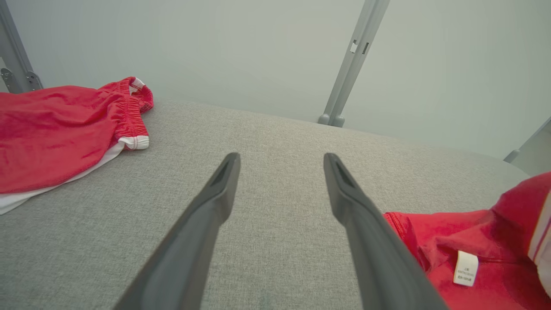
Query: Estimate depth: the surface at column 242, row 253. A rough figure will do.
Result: It's about 19 centimetres away.
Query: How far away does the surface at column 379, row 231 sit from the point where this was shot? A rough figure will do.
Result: About 7 centimetres from the camera.
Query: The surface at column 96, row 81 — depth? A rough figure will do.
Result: It's roughly 61 centimetres from the lens.
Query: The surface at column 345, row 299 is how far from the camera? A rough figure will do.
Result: Depth: 18 centimetres.
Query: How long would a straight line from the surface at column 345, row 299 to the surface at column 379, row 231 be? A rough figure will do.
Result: It's about 15 centimetres.
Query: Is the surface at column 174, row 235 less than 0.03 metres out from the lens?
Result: No
